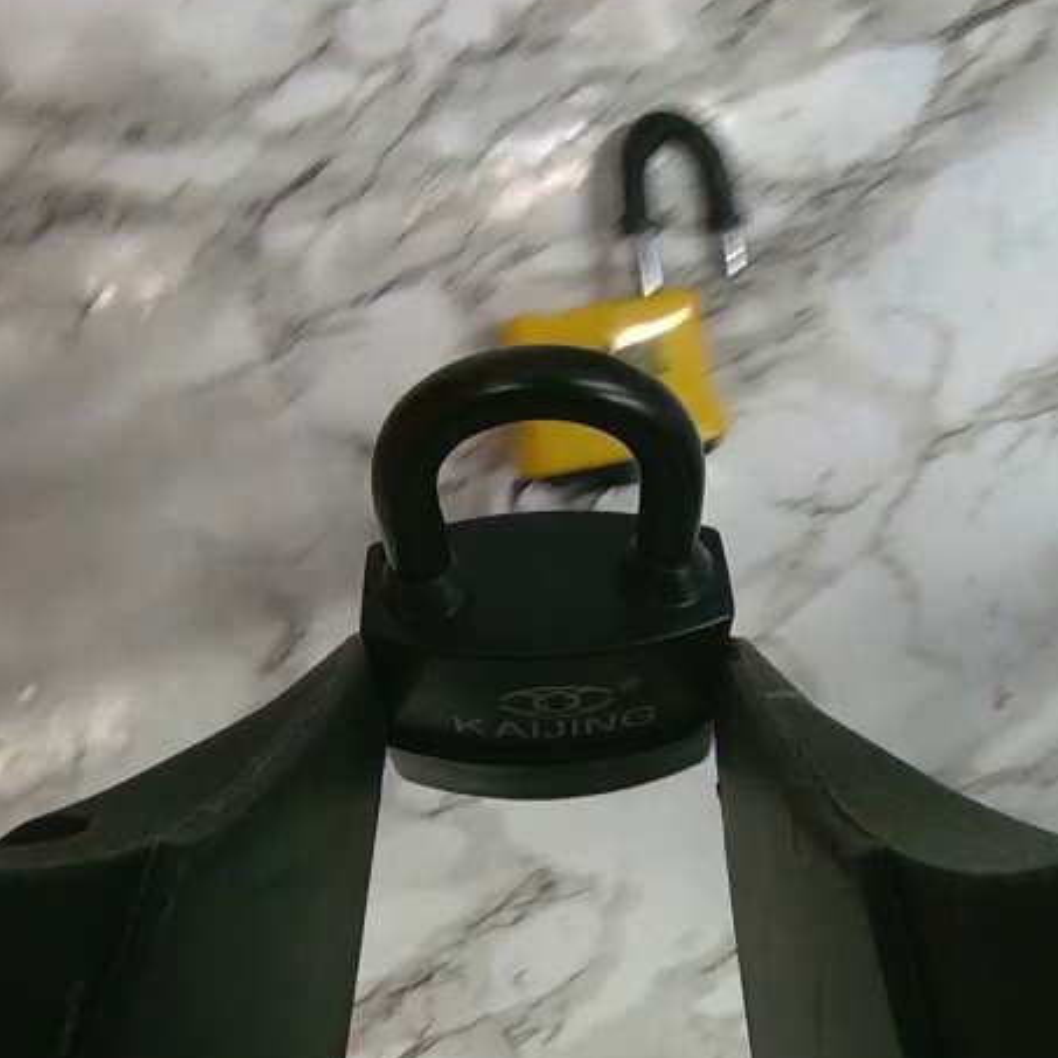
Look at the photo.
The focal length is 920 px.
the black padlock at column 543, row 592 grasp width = 5 cm
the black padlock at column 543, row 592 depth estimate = 13 cm
